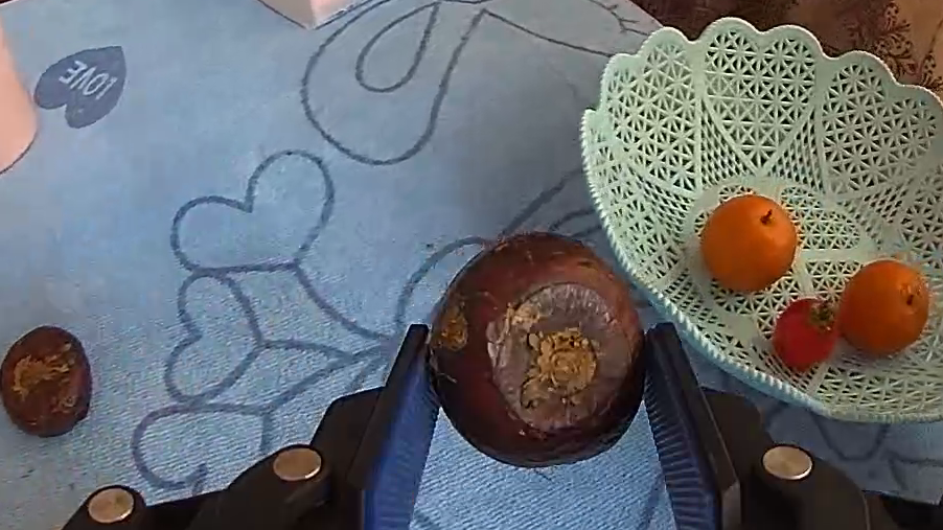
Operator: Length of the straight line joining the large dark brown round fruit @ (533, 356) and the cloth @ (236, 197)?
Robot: Somewhere around 0.201m.
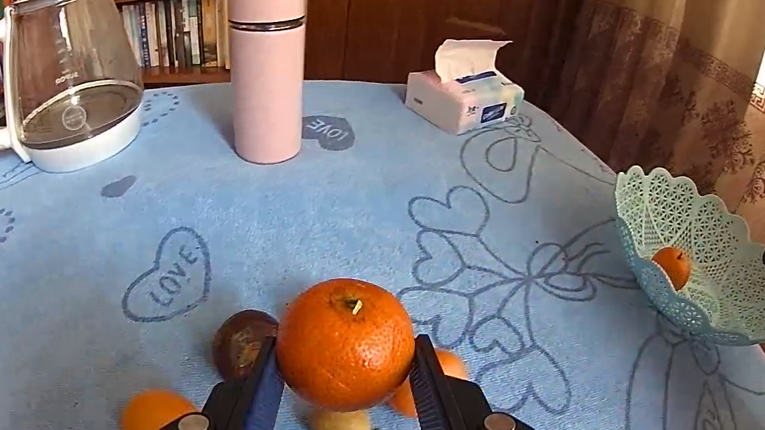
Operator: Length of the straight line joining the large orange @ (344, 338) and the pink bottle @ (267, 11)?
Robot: Somewhere around 0.271m.
